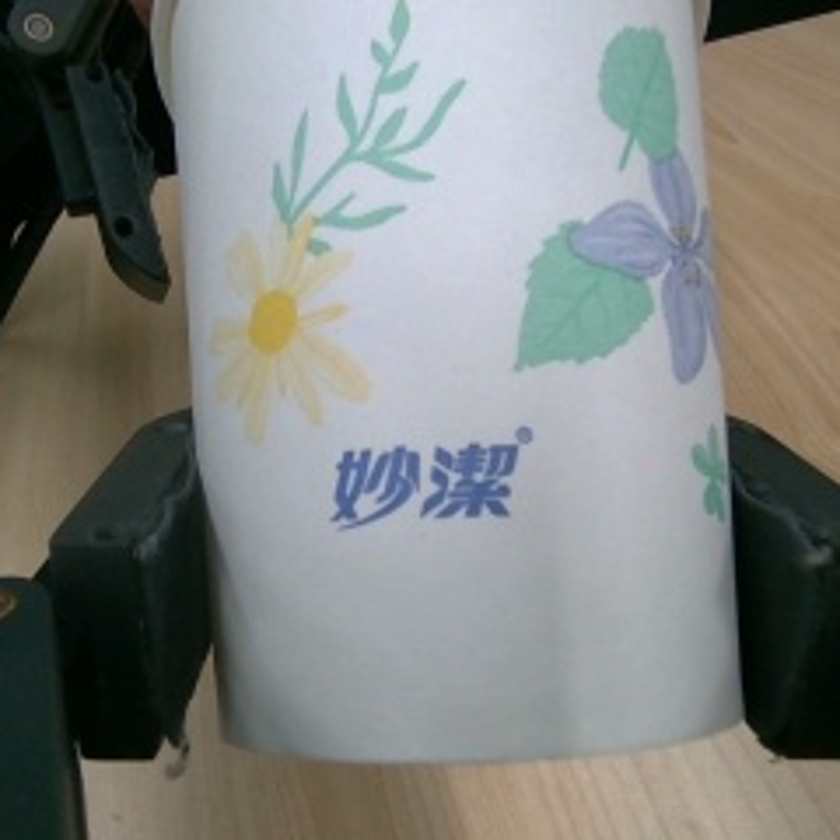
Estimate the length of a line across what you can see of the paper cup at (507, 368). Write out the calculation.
Physical span ≈ 5.1 cm
Edges: (195, 390), (715, 355)
Span in the image = √((715 − 195)² + (390 − 355)²) = 521 px
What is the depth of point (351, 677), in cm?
6.7
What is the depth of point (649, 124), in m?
0.070
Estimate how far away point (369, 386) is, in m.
0.067
